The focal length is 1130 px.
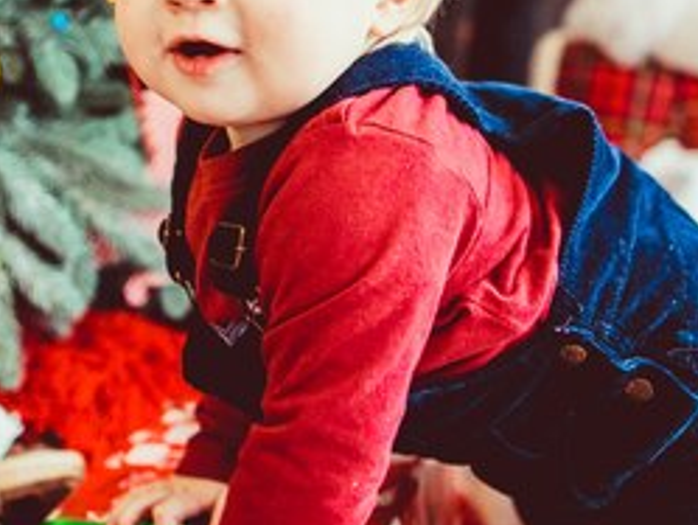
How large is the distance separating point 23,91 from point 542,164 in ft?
2.03

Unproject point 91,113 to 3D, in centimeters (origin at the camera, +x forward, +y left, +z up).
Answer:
(122, 28, 16)

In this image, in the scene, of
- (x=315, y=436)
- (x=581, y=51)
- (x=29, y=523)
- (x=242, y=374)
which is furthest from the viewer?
(x=581, y=51)

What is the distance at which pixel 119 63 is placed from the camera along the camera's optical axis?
47.3 inches

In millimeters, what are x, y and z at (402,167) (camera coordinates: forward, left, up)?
(615, -29, 52)

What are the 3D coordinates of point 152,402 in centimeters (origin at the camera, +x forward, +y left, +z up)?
(116, 20, -14)

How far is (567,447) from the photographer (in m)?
0.74

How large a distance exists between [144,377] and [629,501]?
588mm

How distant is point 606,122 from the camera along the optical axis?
1.49m

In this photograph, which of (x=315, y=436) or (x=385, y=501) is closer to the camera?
(x=315, y=436)

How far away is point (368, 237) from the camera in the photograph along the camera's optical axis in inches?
23.6

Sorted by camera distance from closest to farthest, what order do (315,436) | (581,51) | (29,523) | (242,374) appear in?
(315,436) → (242,374) → (29,523) → (581,51)

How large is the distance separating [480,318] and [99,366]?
0.62m

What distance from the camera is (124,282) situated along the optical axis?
1.33 m

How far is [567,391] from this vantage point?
73 cm

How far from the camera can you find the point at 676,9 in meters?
1.44

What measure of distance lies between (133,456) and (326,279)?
0.42 meters

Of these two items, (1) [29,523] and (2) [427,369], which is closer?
(2) [427,369]

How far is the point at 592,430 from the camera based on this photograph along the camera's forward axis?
0.73 m

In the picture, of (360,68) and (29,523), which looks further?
(29,523)

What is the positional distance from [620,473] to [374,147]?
0.92ft

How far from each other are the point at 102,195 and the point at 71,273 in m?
0.08

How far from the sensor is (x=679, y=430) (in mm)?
723
